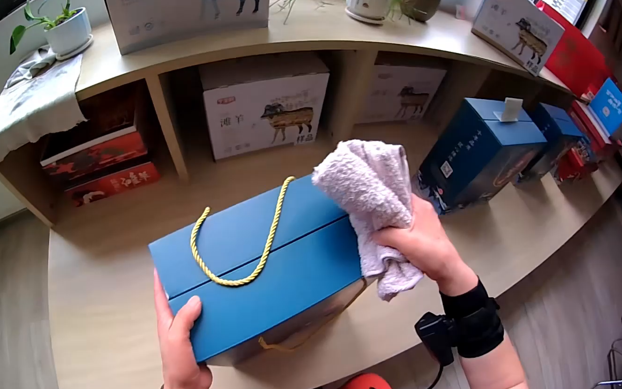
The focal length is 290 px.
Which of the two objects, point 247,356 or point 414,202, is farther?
point 247,356

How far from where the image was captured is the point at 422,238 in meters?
0.29

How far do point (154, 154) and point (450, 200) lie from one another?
87.5 cm

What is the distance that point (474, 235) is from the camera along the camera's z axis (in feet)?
2.70

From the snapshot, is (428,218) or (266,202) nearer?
(428,218)

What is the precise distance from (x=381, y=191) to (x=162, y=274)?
0.828ft

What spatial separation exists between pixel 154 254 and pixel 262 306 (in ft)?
0.46

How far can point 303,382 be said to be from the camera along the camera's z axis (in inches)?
20.68

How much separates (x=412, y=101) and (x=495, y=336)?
0.89 meters

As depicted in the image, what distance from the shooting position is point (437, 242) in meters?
0.29

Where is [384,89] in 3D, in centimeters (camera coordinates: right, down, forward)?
(23.6, -33.6, 85.0)

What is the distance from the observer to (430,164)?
812 mm

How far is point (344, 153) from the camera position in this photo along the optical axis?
28.0 centimetres

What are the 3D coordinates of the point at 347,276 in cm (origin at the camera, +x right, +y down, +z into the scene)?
(4.3, 9.4, 32.0)

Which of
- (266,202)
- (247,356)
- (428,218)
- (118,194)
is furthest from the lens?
(118,194)

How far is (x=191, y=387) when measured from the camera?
22.1 centimetres

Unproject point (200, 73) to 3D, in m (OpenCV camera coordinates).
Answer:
(-0.263, -0.306, 0.627)

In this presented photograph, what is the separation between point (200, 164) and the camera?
2.614 ft

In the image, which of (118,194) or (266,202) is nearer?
(266,202)

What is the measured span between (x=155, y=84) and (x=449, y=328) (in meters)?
0.62

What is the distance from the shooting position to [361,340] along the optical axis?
23.51 inches

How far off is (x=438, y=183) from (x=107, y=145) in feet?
2.90

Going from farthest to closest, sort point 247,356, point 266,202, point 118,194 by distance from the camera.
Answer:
point 118,194, point 247,356, point 266,202
